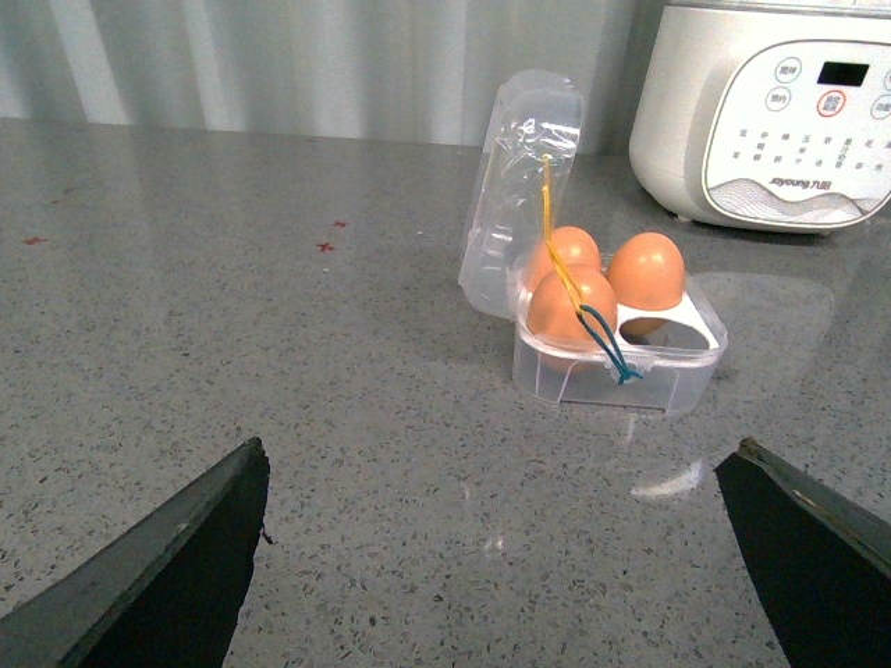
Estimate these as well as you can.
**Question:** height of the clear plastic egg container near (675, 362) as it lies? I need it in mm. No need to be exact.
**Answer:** 36

